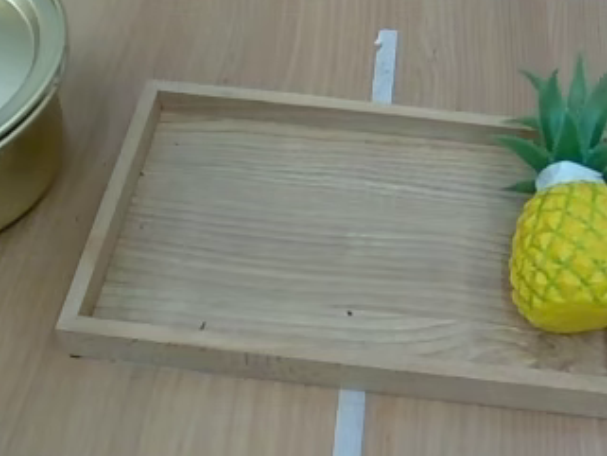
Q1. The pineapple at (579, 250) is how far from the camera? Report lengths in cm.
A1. 29.6 cm

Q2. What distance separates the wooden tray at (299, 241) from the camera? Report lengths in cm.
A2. 36.9 cm

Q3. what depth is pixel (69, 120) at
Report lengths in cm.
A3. 43.3 cm

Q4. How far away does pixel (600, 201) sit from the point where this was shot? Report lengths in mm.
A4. 309 mm

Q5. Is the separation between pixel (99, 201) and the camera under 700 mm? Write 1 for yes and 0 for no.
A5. 1

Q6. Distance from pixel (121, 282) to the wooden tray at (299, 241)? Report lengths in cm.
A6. 8.8 cm

